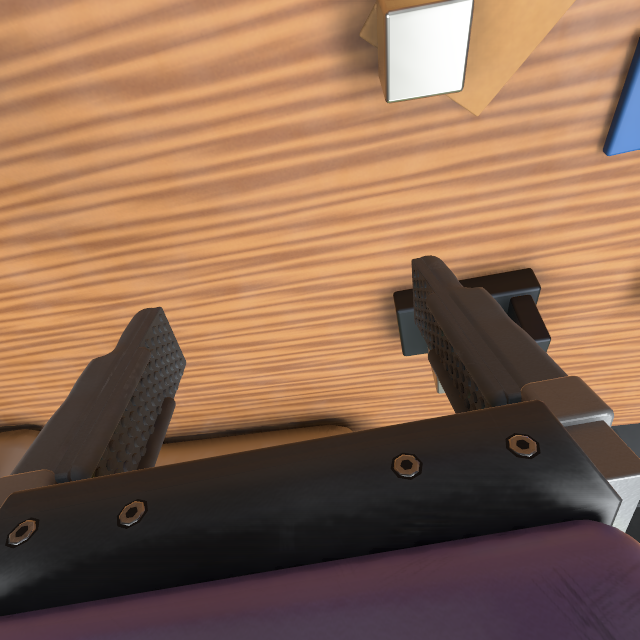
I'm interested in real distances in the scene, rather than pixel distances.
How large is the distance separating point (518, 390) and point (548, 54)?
10.45 inches

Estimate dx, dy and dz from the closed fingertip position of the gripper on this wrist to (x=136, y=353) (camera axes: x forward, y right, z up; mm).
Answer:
(-32, -46, -13)

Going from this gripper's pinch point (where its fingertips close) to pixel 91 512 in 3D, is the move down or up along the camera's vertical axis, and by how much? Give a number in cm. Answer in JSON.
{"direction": "down", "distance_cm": 3.3}

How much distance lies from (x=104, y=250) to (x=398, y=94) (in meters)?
0.294

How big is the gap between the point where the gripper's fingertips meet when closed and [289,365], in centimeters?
38.5

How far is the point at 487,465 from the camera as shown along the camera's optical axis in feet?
0.188

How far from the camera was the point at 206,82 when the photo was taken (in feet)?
0.836

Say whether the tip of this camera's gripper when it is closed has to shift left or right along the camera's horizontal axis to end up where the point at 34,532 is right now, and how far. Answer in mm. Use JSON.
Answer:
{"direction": "left", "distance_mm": 34}

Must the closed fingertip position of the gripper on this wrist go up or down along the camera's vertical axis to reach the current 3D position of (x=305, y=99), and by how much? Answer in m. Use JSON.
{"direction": "up", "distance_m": 0.147}

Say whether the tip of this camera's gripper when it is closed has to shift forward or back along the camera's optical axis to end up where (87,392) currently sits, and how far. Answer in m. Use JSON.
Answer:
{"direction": "back", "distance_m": 0.047}

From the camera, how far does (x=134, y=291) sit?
411 mm

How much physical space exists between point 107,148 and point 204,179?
71mm

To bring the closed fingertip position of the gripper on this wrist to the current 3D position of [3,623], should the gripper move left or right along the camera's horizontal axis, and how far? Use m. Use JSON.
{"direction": "left", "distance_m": 0.030}

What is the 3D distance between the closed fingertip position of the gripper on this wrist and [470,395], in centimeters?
7.4

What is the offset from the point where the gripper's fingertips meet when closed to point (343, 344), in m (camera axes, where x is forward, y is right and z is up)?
(0.341, 0.041, -0.034)

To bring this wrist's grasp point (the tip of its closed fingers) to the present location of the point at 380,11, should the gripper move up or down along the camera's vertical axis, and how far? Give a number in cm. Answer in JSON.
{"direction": "up", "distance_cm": 16.0}

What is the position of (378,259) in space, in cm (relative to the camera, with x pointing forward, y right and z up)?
(38.0, 5.7, 5.9)

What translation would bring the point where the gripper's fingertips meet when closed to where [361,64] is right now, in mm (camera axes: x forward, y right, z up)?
(95, 37, 160)

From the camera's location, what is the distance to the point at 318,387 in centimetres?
58.2

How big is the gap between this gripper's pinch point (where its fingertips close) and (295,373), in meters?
0.404
